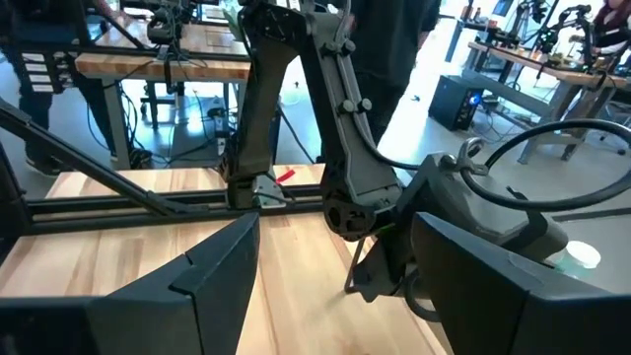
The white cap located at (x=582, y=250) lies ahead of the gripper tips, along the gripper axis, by 0.158 m.
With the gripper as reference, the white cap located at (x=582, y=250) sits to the right.
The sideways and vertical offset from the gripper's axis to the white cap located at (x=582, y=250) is 0.242 m right and 0.116 m down.
